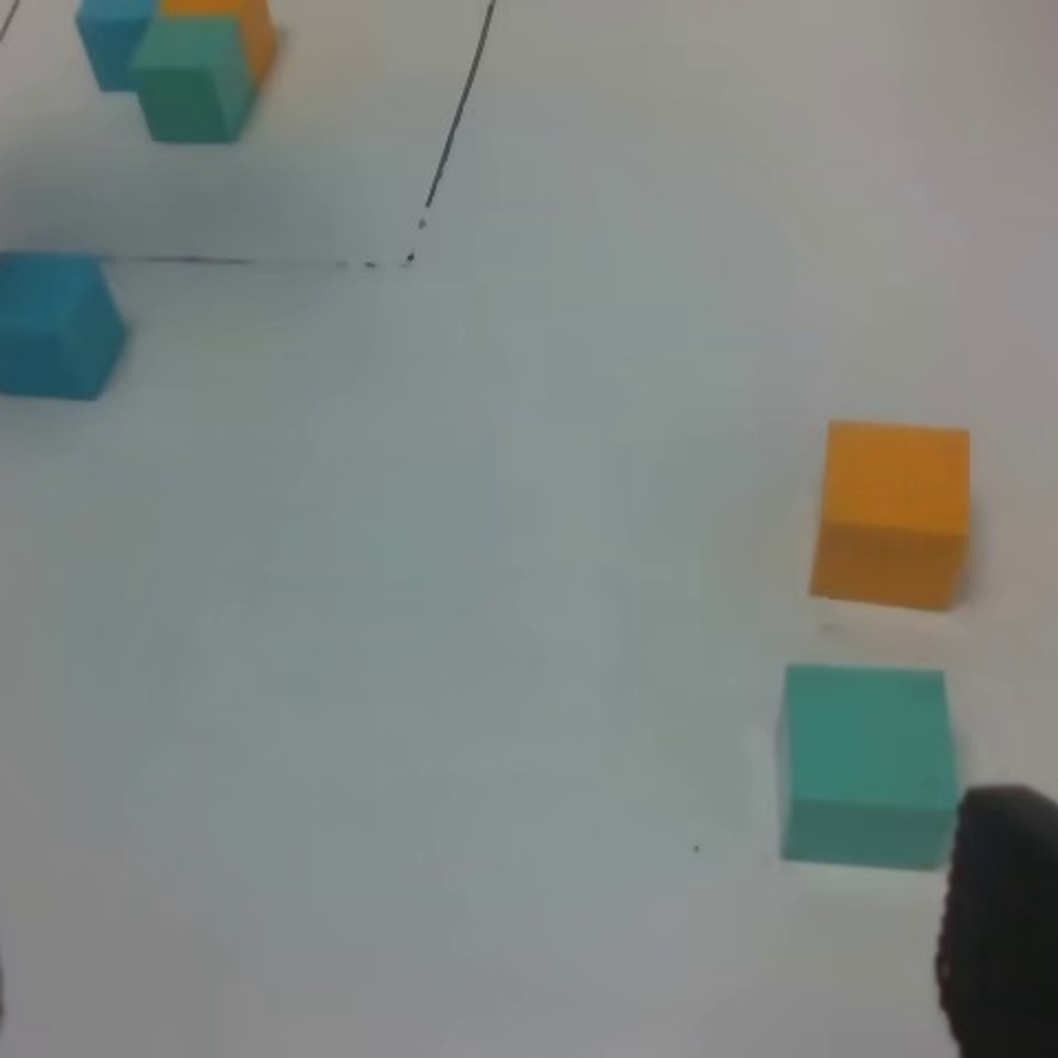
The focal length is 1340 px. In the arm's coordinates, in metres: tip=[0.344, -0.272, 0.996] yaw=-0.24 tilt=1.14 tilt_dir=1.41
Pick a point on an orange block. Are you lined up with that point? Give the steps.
Orange block: pixel (891, 512)
Where the gripper would land if lowered straight down: below the picture
Error right in the picture ~ 0.116 m
Error up in the picture ~ 0.204 m
Picture right, in the arm's axes = (cos(yaw), sin(yaw)) = (cos(-0.24), sin(-0.24)) = (0.971, -0.238)
Picture up, in the arm's axes = (-sin(yaw), cos(yaw)) = (0.238, 0.971)
Move = error right * picture right + error up * picture up = 0.116 * (0.971, -0.238) + 0.204 * (0.238, 0.971) = (0.161, 0.170) m
Target = tip + move = (0.344, -0.272) + (0.161, 0.170) = (0.505, -0.102) m
Distance to move = sqrt(0.161**2 + 0.170**2) = 0.234 m
Lined up (within 0.02 m)? 0.234 >= 0.02, so no
